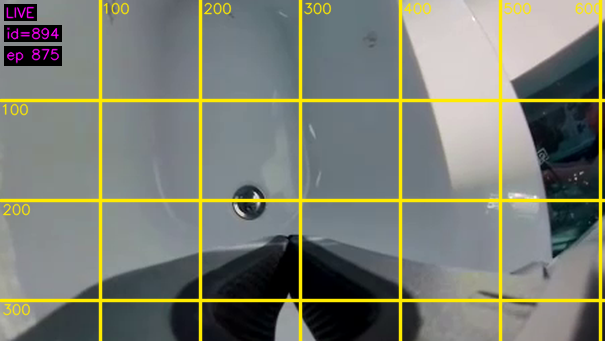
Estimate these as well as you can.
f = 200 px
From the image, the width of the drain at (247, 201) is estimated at 7 centimeters.
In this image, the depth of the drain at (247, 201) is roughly 39 centimeters.
